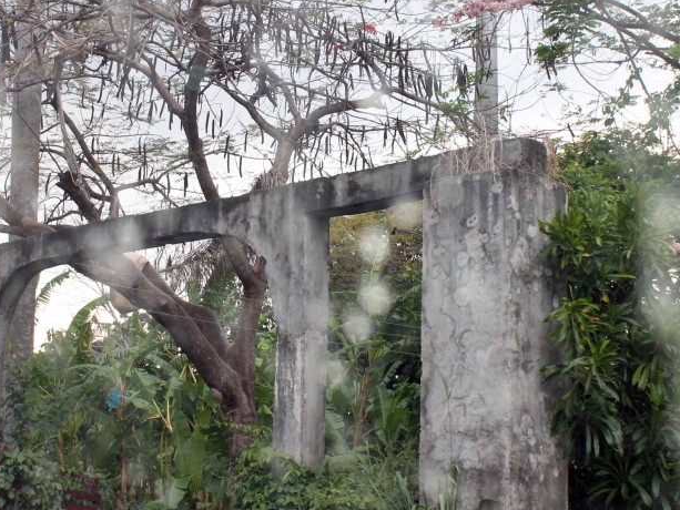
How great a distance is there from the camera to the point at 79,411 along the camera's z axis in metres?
10.0

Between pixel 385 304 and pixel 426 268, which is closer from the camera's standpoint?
pixel 426 268

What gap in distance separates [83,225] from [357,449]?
316cm

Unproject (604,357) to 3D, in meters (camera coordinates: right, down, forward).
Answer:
(1.45, 0.56, 5.93)

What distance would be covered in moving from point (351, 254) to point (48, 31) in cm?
764

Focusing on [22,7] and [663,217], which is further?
[22,7]

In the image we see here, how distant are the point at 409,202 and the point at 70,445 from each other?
4754mm

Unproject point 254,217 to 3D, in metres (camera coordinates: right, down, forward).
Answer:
(-0.63, -0.27, 7.85)

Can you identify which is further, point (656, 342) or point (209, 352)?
point (209, 352)

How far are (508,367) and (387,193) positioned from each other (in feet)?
4.87

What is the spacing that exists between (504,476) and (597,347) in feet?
2.92

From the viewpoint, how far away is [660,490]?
5.90 m

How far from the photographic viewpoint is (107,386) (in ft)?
33.6

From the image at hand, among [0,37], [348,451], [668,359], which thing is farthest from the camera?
[0,37]

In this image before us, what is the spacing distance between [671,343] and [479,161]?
1568 millimetres

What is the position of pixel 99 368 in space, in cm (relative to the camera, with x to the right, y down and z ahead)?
(-223, 105, 986)

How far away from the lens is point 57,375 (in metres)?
10.3

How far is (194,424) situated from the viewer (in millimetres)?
9829

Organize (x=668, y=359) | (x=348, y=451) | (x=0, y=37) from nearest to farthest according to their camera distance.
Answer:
1. (x=668, y=359)
2. (x=348, y=451)
3. (x=0, y=37)

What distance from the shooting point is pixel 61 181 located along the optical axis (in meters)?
10.3

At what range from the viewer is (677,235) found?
6658mm

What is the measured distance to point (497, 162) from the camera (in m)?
6.44

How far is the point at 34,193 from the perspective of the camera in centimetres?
1169
